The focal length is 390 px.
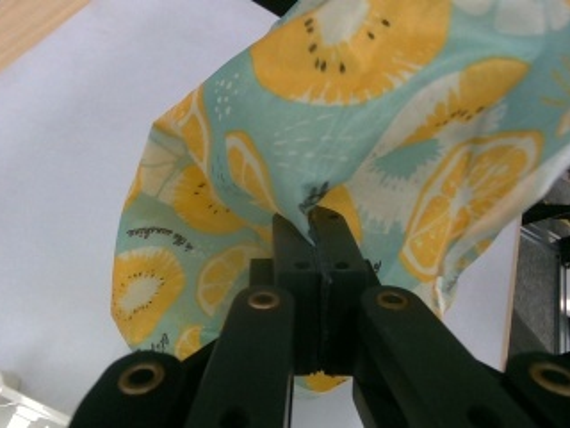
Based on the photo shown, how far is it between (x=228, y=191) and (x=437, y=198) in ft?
0.244

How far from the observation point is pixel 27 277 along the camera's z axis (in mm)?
255

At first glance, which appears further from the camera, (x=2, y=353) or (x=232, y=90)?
(x=2, y=353)

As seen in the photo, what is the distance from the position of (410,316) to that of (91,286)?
256mm

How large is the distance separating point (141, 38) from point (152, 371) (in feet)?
1.269

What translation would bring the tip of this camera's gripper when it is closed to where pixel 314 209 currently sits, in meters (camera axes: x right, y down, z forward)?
(0.004, -0.009, 0.004)

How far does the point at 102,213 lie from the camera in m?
0.289

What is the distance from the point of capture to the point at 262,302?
7.3cm

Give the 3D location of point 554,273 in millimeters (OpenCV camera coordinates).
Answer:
(975, 216, 1437)

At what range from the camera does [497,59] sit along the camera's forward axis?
10.3 cm

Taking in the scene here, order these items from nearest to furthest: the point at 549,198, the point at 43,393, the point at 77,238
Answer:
the point at 43,393
the point at 77,238
the point at 549,198

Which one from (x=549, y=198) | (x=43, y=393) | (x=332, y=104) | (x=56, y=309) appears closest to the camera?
(x=332, y=104)

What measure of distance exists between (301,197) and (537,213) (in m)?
1.568

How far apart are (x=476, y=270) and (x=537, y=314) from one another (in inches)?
46.44

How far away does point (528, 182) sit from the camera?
13.7cm

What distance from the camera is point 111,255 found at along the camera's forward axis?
11.01 inches

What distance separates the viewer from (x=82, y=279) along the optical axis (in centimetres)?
26.7

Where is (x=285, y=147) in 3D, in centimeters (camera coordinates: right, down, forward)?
(0.0, -1.7, 10.0)

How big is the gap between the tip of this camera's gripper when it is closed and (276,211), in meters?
0.011

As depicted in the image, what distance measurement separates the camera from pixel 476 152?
0.138m

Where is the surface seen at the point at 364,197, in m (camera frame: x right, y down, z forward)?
(0.027, -0.006, 0.133)

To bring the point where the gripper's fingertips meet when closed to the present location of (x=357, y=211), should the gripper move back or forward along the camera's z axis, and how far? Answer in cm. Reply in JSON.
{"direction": "forward", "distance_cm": 2.2}

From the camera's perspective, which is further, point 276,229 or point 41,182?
point 41,182

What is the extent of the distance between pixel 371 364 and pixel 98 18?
41.0 centimetres

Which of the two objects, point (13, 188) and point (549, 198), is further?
point (549, 198)

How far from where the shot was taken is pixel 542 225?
4.969ft

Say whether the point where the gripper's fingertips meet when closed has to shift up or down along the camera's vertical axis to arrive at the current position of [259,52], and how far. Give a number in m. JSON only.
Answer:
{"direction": "up", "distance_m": 0.050}
